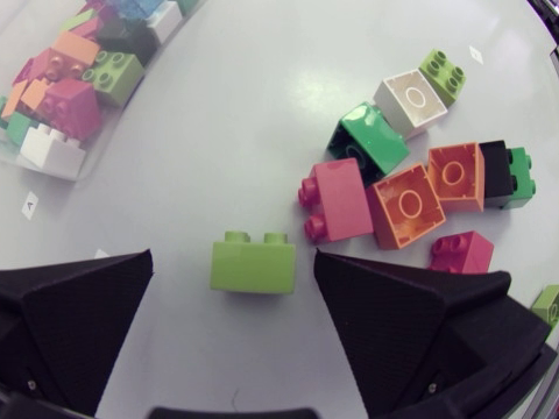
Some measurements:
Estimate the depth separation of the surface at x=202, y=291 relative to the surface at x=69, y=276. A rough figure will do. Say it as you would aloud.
eight centimetres
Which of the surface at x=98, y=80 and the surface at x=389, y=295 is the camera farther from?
the surface at x=98, y=80
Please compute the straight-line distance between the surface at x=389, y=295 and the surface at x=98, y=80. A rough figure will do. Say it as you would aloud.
sixteen centimetres
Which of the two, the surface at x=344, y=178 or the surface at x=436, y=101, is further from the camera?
the surface at x=436, y=101
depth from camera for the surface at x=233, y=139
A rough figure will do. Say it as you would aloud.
fourteen centimetres
